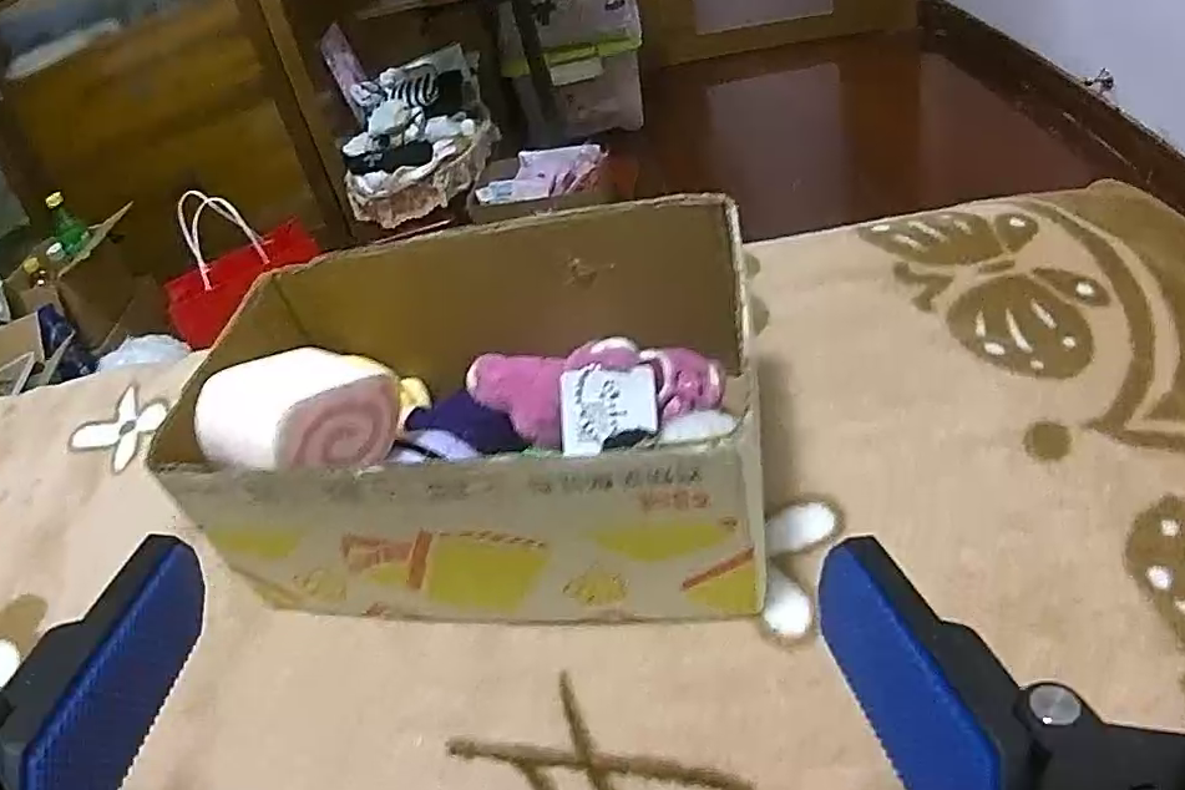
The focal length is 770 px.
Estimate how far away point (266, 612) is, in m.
0.352
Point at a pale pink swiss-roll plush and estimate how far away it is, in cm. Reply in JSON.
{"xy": [294, 425], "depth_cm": 27.7}
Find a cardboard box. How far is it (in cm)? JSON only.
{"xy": [492, 533], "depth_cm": 26.9}
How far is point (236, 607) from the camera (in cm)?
35.9
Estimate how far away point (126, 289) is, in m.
1.296
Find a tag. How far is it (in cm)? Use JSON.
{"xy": [591, 390], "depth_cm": 32.1}
